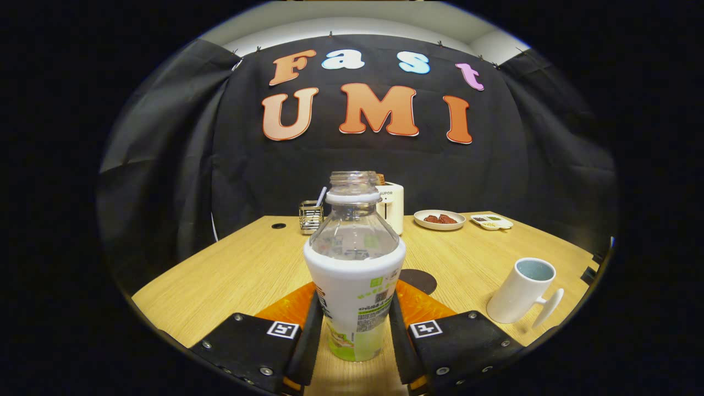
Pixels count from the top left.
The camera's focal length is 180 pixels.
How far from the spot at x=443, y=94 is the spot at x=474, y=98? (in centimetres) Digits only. 24.1
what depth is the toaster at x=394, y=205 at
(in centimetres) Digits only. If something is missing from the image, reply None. 46.4
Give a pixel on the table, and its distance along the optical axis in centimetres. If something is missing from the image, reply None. x=220, y=275, 24.9 centimeters
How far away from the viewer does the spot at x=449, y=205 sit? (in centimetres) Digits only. 79.3
